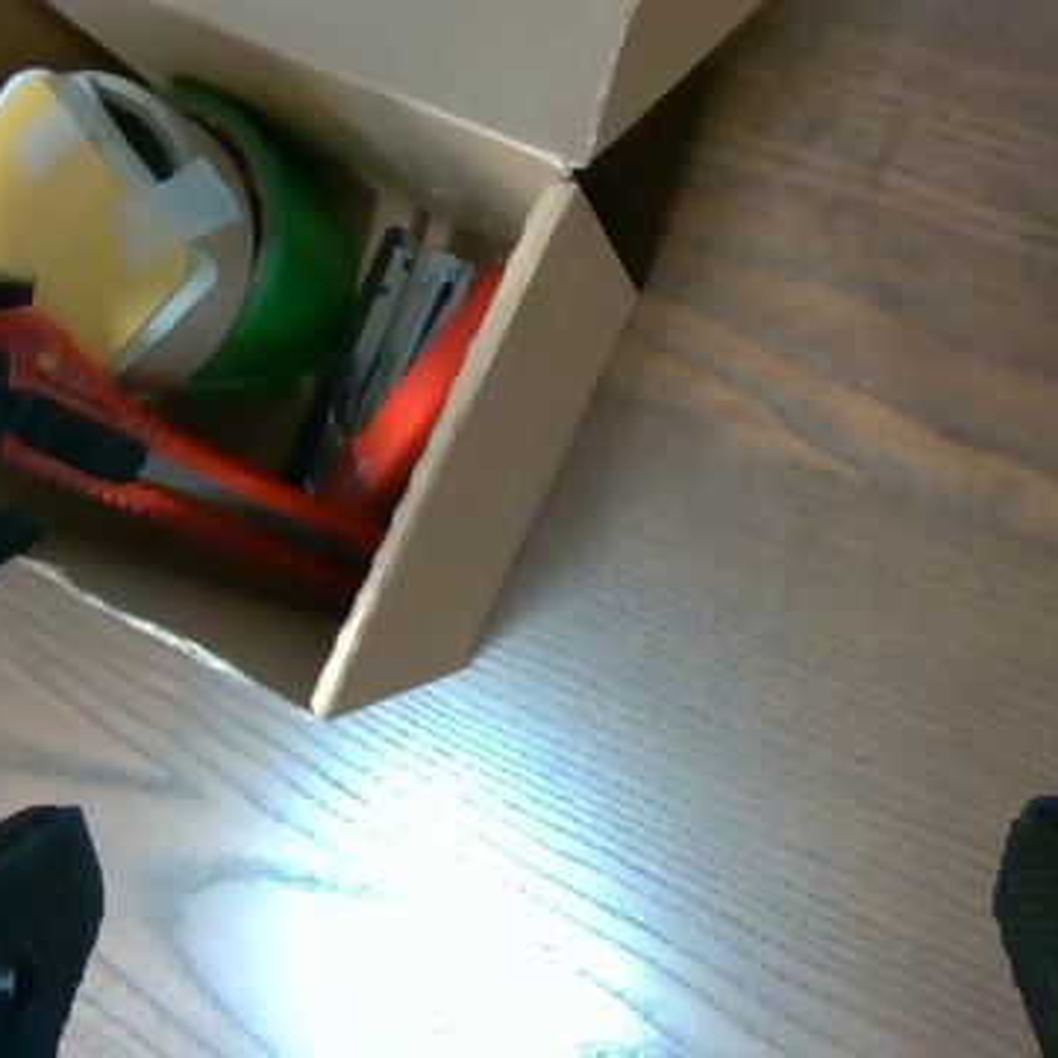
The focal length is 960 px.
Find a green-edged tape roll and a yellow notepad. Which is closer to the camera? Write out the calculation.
Green-edged tape roll: at (292, 321), depth ≈ 29.0 cm
Yellow notepad: at (24, 210), depth ≈ 23.1 cm
Depths: 23.1 < 29.0
Closer to the camera: yellow notepad
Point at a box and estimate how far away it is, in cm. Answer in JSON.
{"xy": [468, 98], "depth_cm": 20.6}
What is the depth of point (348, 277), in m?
0.31
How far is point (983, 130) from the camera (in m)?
0.28
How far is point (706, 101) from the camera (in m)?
0.30
